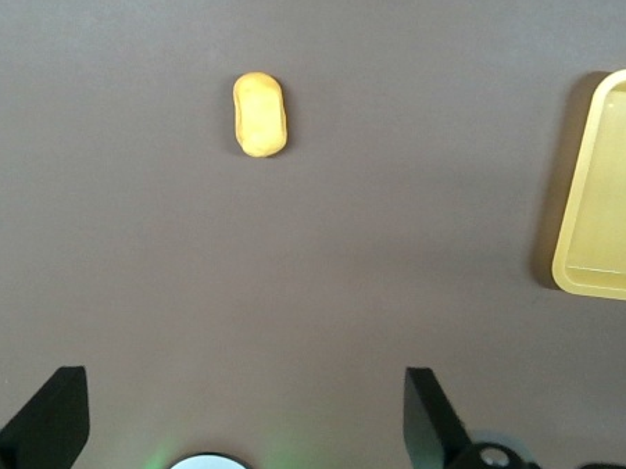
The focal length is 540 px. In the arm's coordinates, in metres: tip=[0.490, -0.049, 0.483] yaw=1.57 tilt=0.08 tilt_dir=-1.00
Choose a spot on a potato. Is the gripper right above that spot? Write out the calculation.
Potato: pixel (261, 115)
Going straight down, the gripper lands at: (300, 198)
Error right in the picture ~ -0.039 m
Error up in the picture ~ 0.097 m
Picture right, in the arm's axes = (cos(yaw), sin(yaw)) = (cos(1.57), sin(1.57)) = (0.001, 1.000)
Picture up, in the arm's axes = (-sin(yaw), cos(yaw)) = (-1.000, 0.001)
Move = error right * picture right + error up * picture up = -0.039 * (0.001, 1.000) + 0.097 * (-1.000, 0.001) = (-0.097, -0.039) m
New position = tip + move = (0.490, -0.049) + (-0.097, -0.039) = (0.393, -0.088) m
Length of the move = sqrt((-0.097)**2 + (-0.039)**2) = 0.105 m
Lined up (within 0.02 m)? 0.105 >= 0.02, so no
